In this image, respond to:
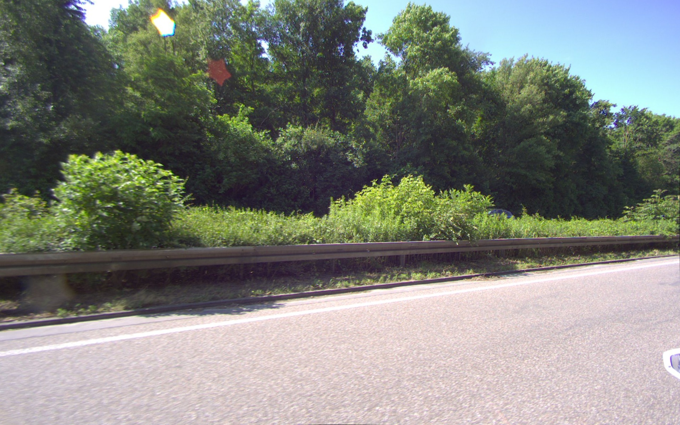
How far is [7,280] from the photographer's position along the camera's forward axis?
5.01 meters

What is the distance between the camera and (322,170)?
2679 cm

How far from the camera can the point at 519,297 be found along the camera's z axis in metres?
6.43

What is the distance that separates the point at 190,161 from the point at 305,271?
17633 mm

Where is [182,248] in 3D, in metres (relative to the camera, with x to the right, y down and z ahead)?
(-2.64, 0.53, 5.76)

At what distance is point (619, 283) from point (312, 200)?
21.5m

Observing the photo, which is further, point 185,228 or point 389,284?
point 389,284

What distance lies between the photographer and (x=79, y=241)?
5.08 metres

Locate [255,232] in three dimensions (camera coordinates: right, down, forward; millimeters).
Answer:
(-1720, 327, 6913)

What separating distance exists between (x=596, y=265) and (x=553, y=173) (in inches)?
1458

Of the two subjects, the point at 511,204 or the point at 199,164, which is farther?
the point at 511,204

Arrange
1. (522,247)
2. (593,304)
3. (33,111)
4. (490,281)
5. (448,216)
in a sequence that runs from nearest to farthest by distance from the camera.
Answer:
(593,304) → (490,281) → (448,216) → (522,247) → (33,111)

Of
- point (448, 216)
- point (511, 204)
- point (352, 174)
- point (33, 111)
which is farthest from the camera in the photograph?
point (511, 204)

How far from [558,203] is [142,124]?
44.6m

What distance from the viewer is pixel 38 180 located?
57.0 ft

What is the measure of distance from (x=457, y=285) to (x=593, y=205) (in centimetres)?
5130

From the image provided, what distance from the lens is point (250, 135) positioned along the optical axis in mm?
22876

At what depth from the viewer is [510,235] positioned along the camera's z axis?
10.9 meters

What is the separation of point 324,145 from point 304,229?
18.5 m

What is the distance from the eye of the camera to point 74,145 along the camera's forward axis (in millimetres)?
17461

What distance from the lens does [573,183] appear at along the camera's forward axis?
45102 millimetres

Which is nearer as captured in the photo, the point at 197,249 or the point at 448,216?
the point at 197,249

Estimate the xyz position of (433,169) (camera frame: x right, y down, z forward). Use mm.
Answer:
(8259, -3937, 31583)
